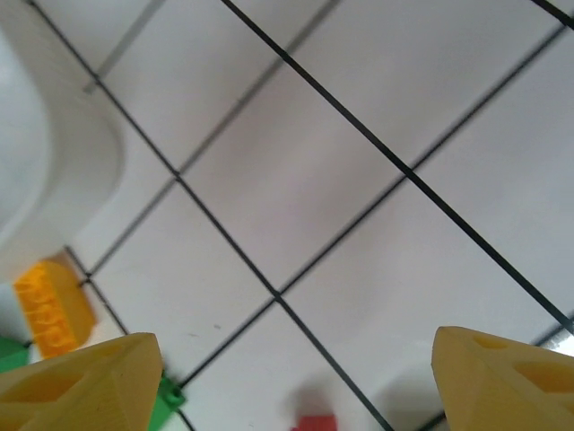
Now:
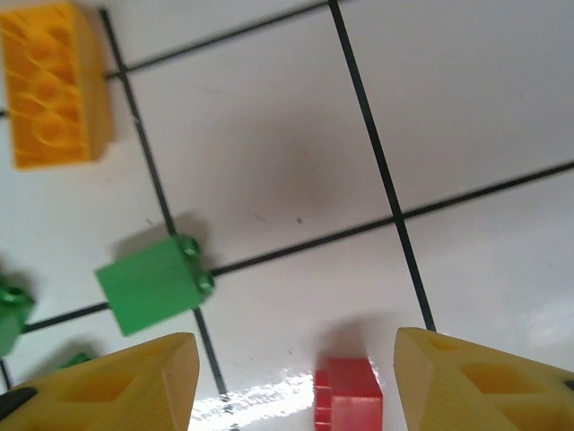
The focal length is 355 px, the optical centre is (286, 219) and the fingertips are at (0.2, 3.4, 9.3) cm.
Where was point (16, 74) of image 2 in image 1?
[30, 312]
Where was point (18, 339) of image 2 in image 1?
out of view
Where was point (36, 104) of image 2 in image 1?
[43, 325]
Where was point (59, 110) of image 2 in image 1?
[56, 323]
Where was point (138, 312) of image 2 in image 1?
out of view
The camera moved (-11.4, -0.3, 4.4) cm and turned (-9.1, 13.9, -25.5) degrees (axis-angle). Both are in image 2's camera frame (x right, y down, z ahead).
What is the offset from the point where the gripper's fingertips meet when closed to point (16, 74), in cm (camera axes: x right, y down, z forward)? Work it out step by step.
Same point in image 1: (30, 312)
Lens distortion: small
Corrected for the turn = (30, 312) rotated by (9.1, -13.9, 25.5) degrees = (-136, 101)
Shift in x = -136 − 16 = -152 px
Pixels from centre = -136 − 286 = -422 px
Depth = (focal length × move right − pixels from centre × move ahead) ÷ shift = (355 × (-11.4) − (-422) × 4.4) ÷ (-152) = (-4047 − (-1856.8)) ÷ (-152) = -2190.2 ÷ (-152) = 14.4 cm
Right of the camera = (x − centre x) × depth ÷ focal length = (16 − 286) × 14.4 ÷ 355 = -11.0 cm
Down from the camera = (y − centre y) × depth ÷ focal length = (74 − 219) × 14.4 ÷ 355 = -5.9 cm
Offset = (right, down, depth) − fingertips = (-11.0, -5.9, 14.4) − (0.2, 3.4, 9.3) = (-11.2, -9.3, 5.1) cm
Between the fingers? no
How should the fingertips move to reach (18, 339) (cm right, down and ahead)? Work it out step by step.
Same point in image 1: out of view, so can't triangulate
Depth ≈ 16.8 cm
Right of the camera ≈ -12.9 cm
Down from the camera ≈ 5.8 cm
Offset = (right, down, depth) − fingertips = (-12.9, 5.8, 16.8) − (0.2, 3.4, 9.3) = (-13.1, 2.4, 7.5) cm
Between the fingers? no
